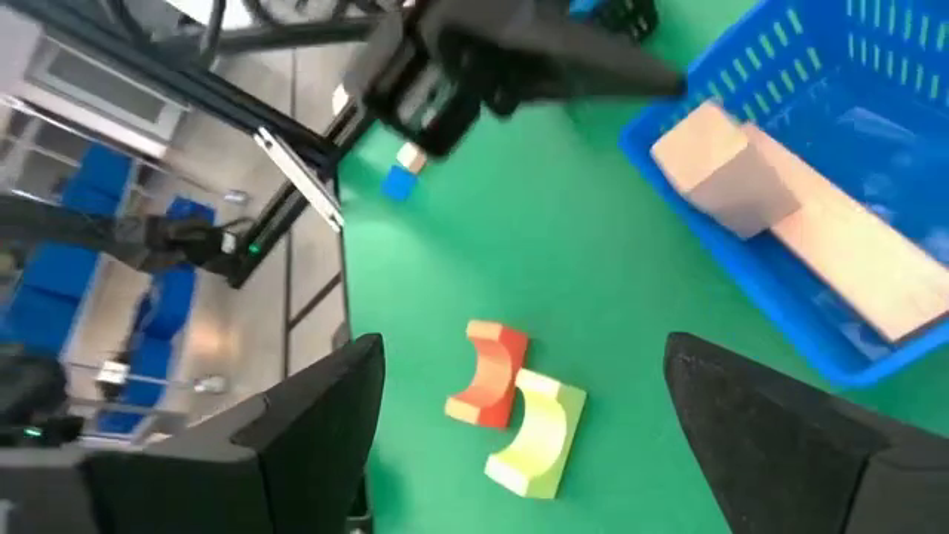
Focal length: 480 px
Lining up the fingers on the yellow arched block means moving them 0.6 in to the right and 5.0 in down.
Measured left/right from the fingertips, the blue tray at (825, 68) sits 6.1 in to the right.
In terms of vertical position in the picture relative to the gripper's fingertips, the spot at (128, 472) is further down.
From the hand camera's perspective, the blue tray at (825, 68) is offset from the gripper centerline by 2.6 in up.
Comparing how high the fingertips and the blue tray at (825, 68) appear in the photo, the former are lower.
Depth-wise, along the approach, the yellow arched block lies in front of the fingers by 3.9 in.
